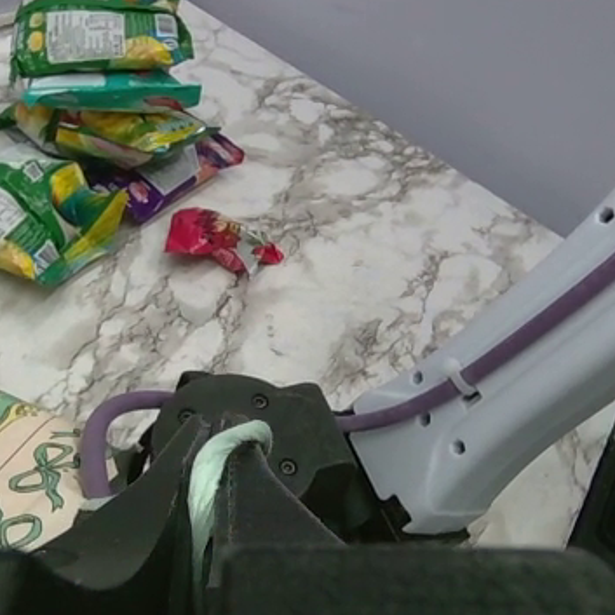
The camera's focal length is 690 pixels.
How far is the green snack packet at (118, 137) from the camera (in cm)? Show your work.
Real span ≈ 14.7 cm
Opposite edges: (17, 132), (191, 142)
Span in the image = sqrt((191 - 17)^2 + (142 - 132)^2) = 174 px
Distance = focal length * real span / span in the image = 690 * 14.7 / 174 = 58.3 cm
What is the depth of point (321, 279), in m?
0.591
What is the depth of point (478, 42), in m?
0.737
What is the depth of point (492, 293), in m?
0.645
